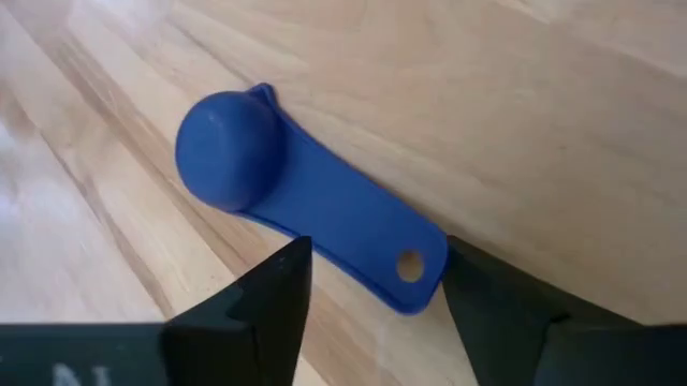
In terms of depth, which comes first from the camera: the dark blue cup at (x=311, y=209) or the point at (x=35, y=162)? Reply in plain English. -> Weighing the dark blue cup at (x=311, y=209) against the point at (x=35, y=162) for camera distance, the nearer is the dark blue cup at (x=311, y=209).
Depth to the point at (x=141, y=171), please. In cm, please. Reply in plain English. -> The point at (x=141, y=171) lies at roughly 19.4cm from the camera.
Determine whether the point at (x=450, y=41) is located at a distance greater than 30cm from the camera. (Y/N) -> N
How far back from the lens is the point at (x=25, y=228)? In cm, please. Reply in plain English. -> The point at (x=25, y=228) is at a depth of 25.9cm.
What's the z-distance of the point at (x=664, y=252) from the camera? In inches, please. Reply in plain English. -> In camera coordinates, the point at (x=664, y=252) has a depth of 3.4in.
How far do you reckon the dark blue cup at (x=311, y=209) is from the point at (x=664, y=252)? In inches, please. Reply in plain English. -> Going straight from the dark blue cup at (x=311, y=209) to the point at (x=664, y=252) covers 4.1in.
